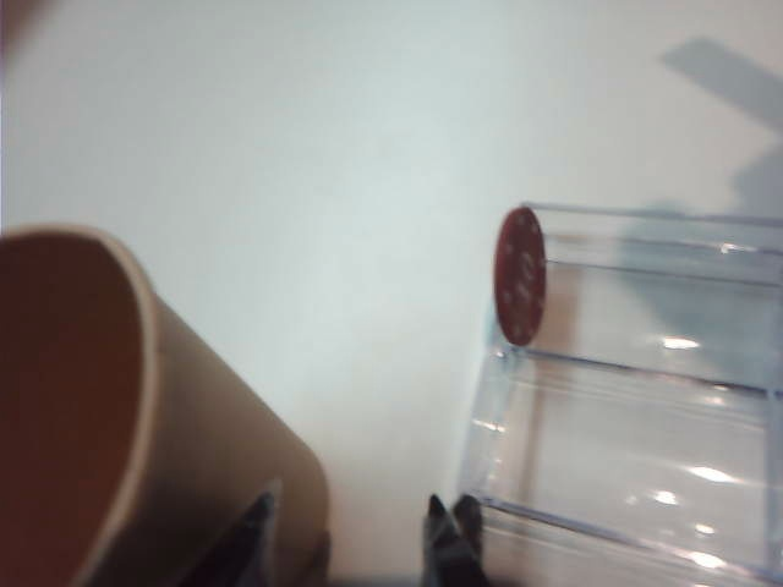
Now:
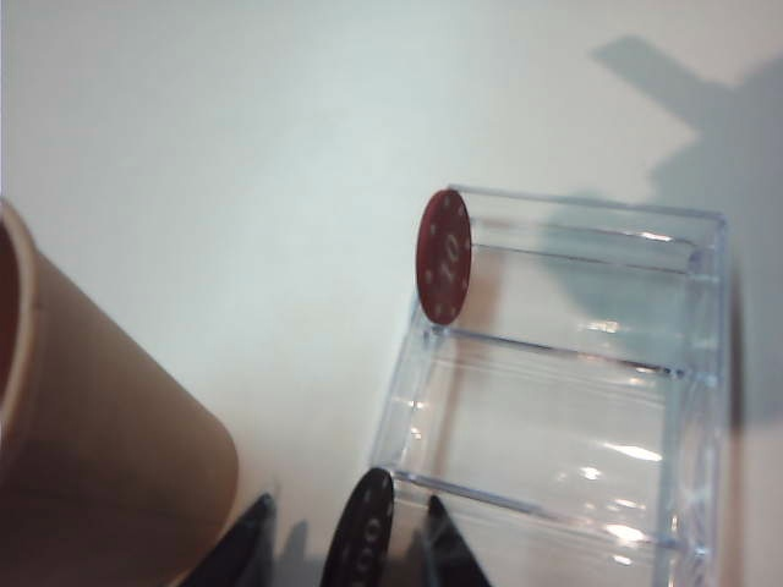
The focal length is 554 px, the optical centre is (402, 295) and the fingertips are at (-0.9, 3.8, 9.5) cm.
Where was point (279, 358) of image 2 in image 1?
[360, 380]
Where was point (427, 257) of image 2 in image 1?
[504, 277]
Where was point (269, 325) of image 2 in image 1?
[348, 347]
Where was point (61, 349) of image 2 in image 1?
[181, 390]
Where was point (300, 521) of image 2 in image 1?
[391, 546]
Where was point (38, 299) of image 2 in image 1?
[160, 343]
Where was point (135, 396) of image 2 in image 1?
[240, 427]
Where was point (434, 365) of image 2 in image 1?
[514, 386]
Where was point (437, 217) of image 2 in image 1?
[512, 236]
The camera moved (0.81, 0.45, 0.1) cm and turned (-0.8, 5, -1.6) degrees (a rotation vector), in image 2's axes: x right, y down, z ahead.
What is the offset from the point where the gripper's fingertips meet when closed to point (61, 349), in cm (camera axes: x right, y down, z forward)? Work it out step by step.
Same point in image 1: (181, 390)
Lens distortion: small
Without the rotation = (181, 390) rotated by (0.8, -5, 1.6) degrees = (121, 379)
Shift in x = 121 - 61 = 60 px
Pixels from centre = 121 - 402 = -281 px
Depth = (focal length * move right - pixels from centre * move ahead) / shift = (554 * 0.81 - (-281) * 0.1) / 60 = (448.74 - (-28.1)) / 60 = 476.84 / 60 = 7.9 cm
Right of the camera = (x - centre x) * depth / focal length = (61 - 402) * 7.9 / 554 = -4.9 cm
Down from the camera = (y - centre y) * depth / focal length = (349 - 295) * 7.9 / 554 = 0.8 cm
From the fingertips = (right, down, depth) - fingertips = (-4.9, 0.8, 7.9) - (-0.9, 3.8, 9.5) = (-4.0, -3.0, -1.6) cm
Between the fingers? no
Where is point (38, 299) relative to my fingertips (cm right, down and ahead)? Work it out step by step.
Same point in image 1: (160, 343)
Lens distortion: small
Without the rotation = (160, 343) rotated by (0.8, -5, 1.6) degrees = (99, 329)
Shift in x = 99 - 38 = 61 px
Pixels from centre = 99 - 402 = -303 px
Depth = (focal length * move right - pixels from centre * move ahead) / shift = (554 * 0.81 - (-303) * 0.1) / 61 = (448.74 - (-30.3)) / 61 = 479.04 / 61 = 7.9 cm
Right of the camera = (x - centre x) * depth / focal length = (38 - 402) * 7.9 / 554 = -5.2 cm
Down from the camera = (y - centre y) * depth / focal length = (299 - 295) * 7.9 / 554 = 0.1 cm
From the fingertips = (right, down, depth) - fingertips = (-5.2, 0.1, 7.9) - (-0.9, 3.8, 9.5) = (-4.3, -3.7, -1.6) cm
Between the fingers? no
